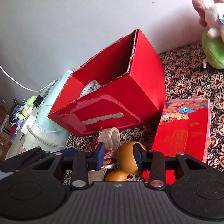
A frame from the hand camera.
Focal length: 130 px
Tell me how far into the scene the wooden gourd at (127,155) sits, measured from the camera. Use centimetres.
Answer: 20.2
depth of the red box at (118,96)
Use centimetres.
Answer: 21.8
Estimate the real-world distance between the spot at pixel (126,98) and the spot at pixel (28,48). Use centimetres.
Answer: 72.5
Along the viewing direction, how far away is the spot at pixel (35,71) (centimetres)?
Answer: 76.9
Which is closer: the spot at pixel (126,98), the spot at pixel (127,61)?
Answer: spot at pixel (126,98)
Check: the spot at pixel (138,38) nearer than 50 cm to camera? True or false?
Answer: True
I want to know how far the spot at pixel (99,88) is from the camera. Use centimetres.
Answer: 21.3
Can you estimate how far the wooden gourd at (127,155) is from the red box at (118,96) (centimetres)?
Answer: 9.7
